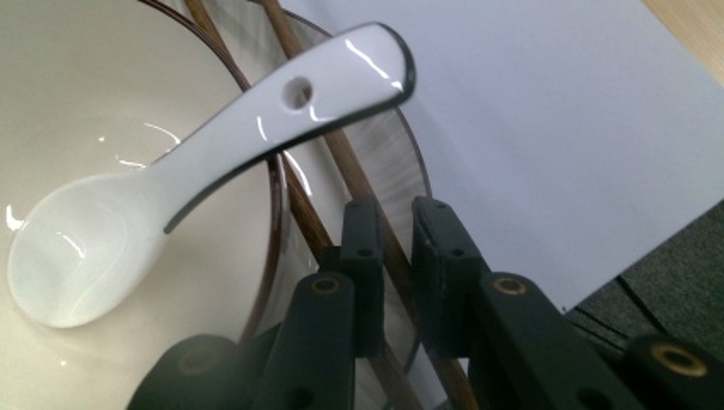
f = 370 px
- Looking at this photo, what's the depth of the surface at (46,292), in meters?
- 0.111 m
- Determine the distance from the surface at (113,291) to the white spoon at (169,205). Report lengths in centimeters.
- 4.4 cm
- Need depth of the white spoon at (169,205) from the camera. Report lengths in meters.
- 0.089 m
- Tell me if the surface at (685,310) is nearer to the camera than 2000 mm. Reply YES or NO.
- YES
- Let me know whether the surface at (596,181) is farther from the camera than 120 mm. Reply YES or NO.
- YES
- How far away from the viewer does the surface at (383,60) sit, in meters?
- 0.065 m
